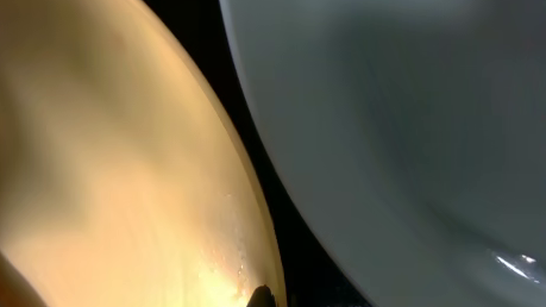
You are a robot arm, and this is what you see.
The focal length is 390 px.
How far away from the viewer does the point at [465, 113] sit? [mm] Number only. 80
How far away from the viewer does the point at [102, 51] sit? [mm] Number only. 98
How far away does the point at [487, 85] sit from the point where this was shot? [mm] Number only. 78
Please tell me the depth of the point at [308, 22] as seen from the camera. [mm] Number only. 80
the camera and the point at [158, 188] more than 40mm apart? yep
